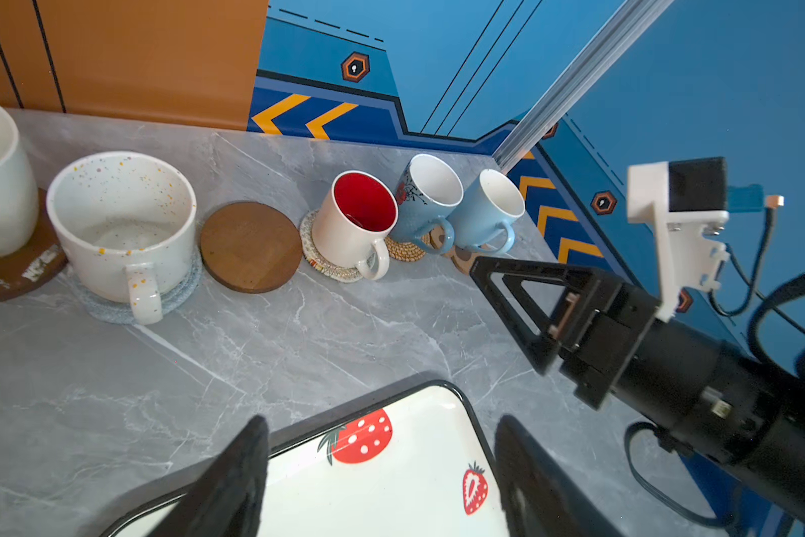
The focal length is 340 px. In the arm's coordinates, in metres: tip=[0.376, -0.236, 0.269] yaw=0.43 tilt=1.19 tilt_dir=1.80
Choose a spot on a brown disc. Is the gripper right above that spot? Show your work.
Brown disc: at (249, 235)
Spot straight below the gripper: (235, 503)
Offset right in the image ≈ -0.046 m (measured parallel to the ground, though from here the point appears right of the landing spot)
Offset up in the image ≈ 0.232 m
Image right, in the arm's axes = (cos(yaw), sin(yaw)) = (cos(0.43), sin(0.43)) = (0.909, 0.417)
Image up, in the arm's axes = (-sin(yaw), cos(yaw)) = (-0.417, 0.909)
Move = offset right × image right + offset up × image up = -0.046 × (0.909, 0.417) + 0.232 × (-0.417, 0.909) = (-0.139, 0.192) m
Target = tip + move = (0.376, -0.236) + (-0.139, 0.192) = (0.237, -0.044) m
Distance to move = √((-0.139)² + 0.192²) = 0.237 m
Lined up (within 0.02 m)? 0.237 ≥ 0.02, so no
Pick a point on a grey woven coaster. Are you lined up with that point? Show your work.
Grey woven coaster: at (346, 275)
Spot straight below the gripper: (235, 503)
Offset right in the image ≈ 0.075 m
Offset up in the image ≈ 0.220 m
Image right, in the arm's axes = (cos(yaw), sin(yaw)) = (cos(0.43), sin(0.43)) = (0.909, 0.417)
Image up, in the arm's axes = (-sin(yaw), cos(yaw)) = (-0.417, 0.909)
Move = offset right × image right + offset up × image up = 0.075 × (0.909, 0.417) + 0.220 × (-0.417, 0.909) = (-0.024, 0.231) m
Target = tip + move = (0.376, -0.236) + (-0.024, 0.231) = (0.352, -0.005) m
Distance to move = √((-0.024)² + 0.231²) = 0.232 m
Lined up (within 0.02 m)? 0.232 ≥ 0.02, so no
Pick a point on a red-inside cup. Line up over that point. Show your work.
Red-inside cup: at (363, 197)
Spot straight below the gripper: (235, 503)
Offset right in the image ≈ 0.071 m
Offset up in the image ≈ 0.295 m
Image right, in the arm's axes = (cos(yaw), sin(yaw)) = (cos(0.43), sin(0.43)) = (0.909, 0.417)
Image up, in the arm's axes = (-sin(yaw), cos(yaw)) = (-0.417, 0.909)
Move = offset right × image right + offset up × image up = 0.071 × (0.909, 0.417) + 0.295 × (-0.417, 0.909) = (-0.058, 0.298) m
Target = tip + move = (0.376, -0.236) + (-0.058, 0.298) = (0.318, 0.062) m
Distance to move = √((-0.058)² + 0.298²) = 0.304 m
Lined up before the move (within 0.02 m)? 0.304 ≥ 0.02, so no
